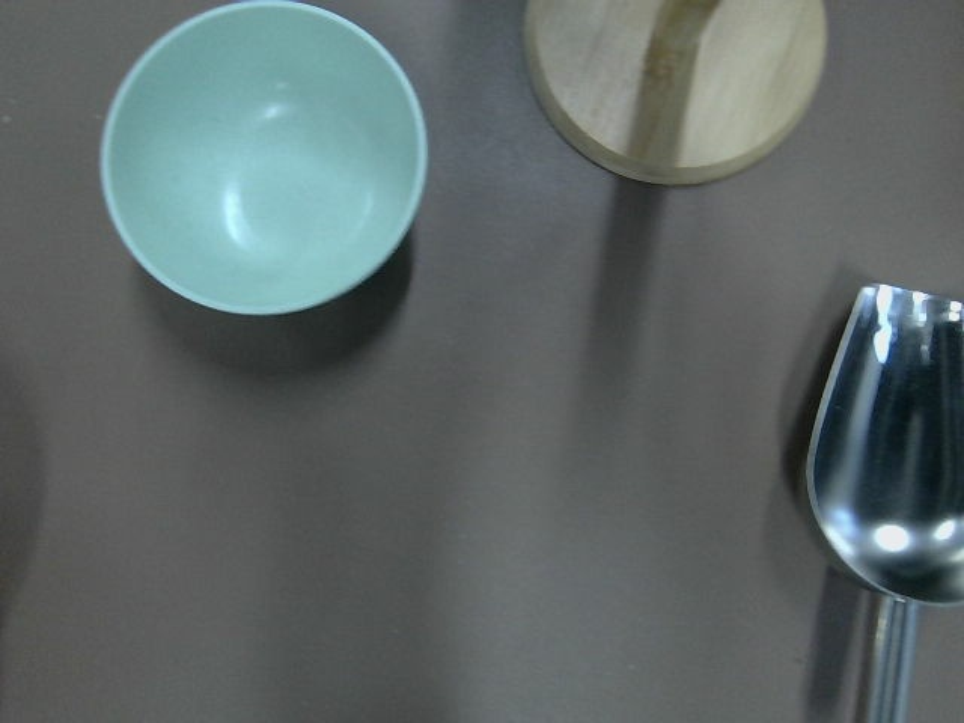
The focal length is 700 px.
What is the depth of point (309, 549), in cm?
33.4
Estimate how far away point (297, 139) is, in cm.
34.0
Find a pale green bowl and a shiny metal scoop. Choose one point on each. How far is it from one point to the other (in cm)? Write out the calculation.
Pale green bowl: at (262, 149), depth ≈ 33.9 cm
Shiny metal scoop: at (884, 463), depth ≈ 31.8 cm
Difference in the image plane ≈ 32.7 cm
Depth difference = 33.9 − 31.8 = 2.1 cm
Total distance = √(difference in the image plane² + depth difference²) = √(32.7² + 2.1²) = 32.8 cm
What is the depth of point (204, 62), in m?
0.307
